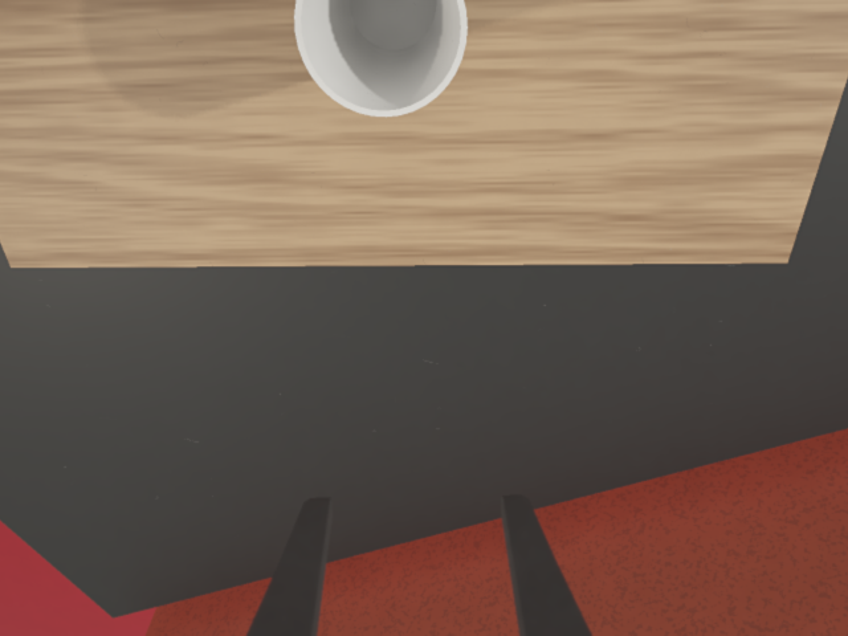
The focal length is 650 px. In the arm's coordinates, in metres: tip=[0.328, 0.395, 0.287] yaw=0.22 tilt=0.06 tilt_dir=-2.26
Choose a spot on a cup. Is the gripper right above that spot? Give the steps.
Cup: pixel (382, 51)
Where the gripper would land: (435, 82)
Offset right in the picture ≈ -0.030 m
Offset up in the picture ≈ 0.020 m
Picture right, in the arm's axes = (cos(yaw), sin(yaw)) = (cos(0.22), sin(0.22)) = (0.976, 0.218)
Picture up, in the arm's axes = (-sin(yaw), cos(yaw)) = (-0.218, 0.976)
Move = offset right · picture right + offset up · picture up = -0.030 · (0.976, 0.218) + 0.020 · (-0.218, 0.976) = (-0.034, 0.013) m
New position = tip + move = (0.328, 0.395) + (-0.034, 0.013) = (0.294, 0.408) m
Distance to move = √((-0.034)² + 0.013²) = 0.036 m
Lined up (within 0.02 m)? 0.036 ≥ 0.02, so no
